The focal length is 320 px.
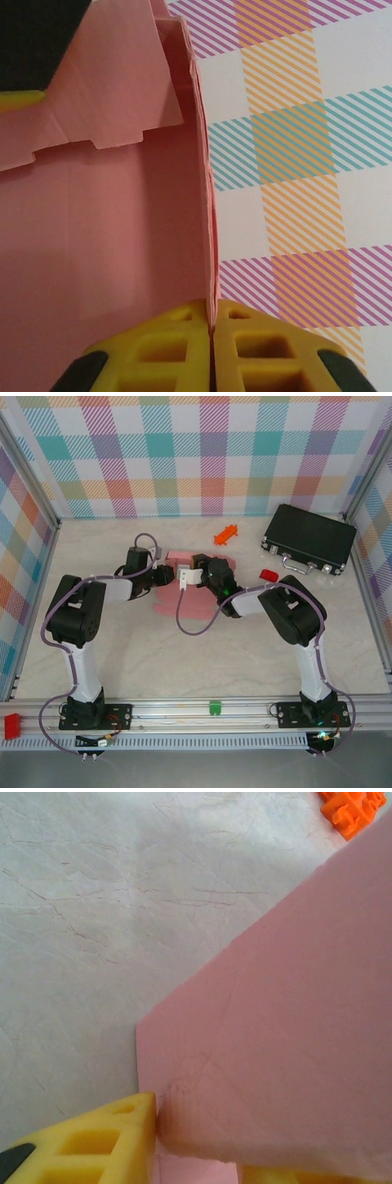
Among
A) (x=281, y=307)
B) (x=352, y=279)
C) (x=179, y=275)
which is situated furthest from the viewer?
(x=281, y=307)

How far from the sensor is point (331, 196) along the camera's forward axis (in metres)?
0.359

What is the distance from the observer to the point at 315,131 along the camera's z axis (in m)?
0.366

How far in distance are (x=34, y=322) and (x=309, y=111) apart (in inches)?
13.53

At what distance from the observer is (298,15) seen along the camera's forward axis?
374mm

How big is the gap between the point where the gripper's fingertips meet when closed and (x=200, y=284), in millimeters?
31

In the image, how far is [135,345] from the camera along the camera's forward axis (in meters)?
0.067

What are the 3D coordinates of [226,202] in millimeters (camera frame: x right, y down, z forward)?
(38, 9, 397)

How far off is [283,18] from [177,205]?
35.1 cm

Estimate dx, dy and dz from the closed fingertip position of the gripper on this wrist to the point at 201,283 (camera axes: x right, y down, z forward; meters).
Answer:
(-0.002, -0.001, 0.031)

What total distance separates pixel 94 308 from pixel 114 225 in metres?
0.033

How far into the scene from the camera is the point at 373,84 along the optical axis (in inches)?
13.63

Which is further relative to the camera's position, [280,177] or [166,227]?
[280,177]

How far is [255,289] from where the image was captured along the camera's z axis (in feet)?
1.261

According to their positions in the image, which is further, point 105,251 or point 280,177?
point 280,177

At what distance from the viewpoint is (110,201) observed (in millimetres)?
130

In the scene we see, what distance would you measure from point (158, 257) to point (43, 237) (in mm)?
47

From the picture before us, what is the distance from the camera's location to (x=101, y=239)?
0.129m

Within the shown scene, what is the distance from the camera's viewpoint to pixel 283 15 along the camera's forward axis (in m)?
0.380

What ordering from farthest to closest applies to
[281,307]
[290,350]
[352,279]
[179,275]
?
[281,307] → [352,279] → [179,275] → [290,350]

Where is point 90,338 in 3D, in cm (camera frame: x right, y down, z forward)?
(-4.1, 5.5, 12.5)

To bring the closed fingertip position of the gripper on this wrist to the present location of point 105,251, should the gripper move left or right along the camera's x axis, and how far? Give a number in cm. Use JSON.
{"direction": "left", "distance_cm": 4.0}

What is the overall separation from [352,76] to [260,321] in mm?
361

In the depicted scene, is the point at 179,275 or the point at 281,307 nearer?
the point at 179,275

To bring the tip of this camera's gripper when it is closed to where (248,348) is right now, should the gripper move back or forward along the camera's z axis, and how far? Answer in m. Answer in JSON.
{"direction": "back", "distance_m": 0.021}

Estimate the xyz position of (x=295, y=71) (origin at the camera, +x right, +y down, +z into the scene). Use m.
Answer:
(0.117, -0.147, 0.374)

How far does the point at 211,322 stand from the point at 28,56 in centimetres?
7.6
